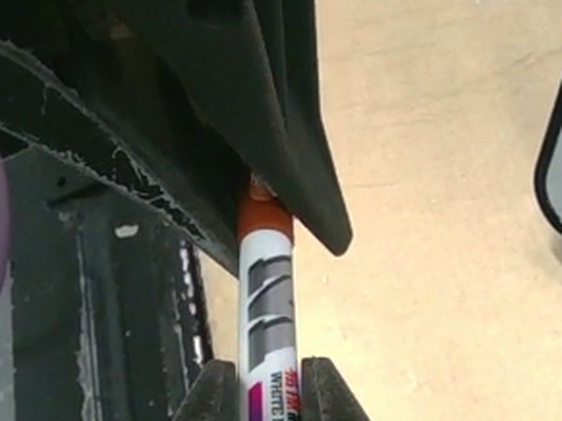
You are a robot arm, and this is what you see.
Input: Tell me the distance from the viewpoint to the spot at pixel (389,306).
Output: 37.2 cm
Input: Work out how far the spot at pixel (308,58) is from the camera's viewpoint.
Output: 17.6 cm
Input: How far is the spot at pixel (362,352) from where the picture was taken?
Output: 36.8 cm
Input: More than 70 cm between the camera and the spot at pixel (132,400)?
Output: No
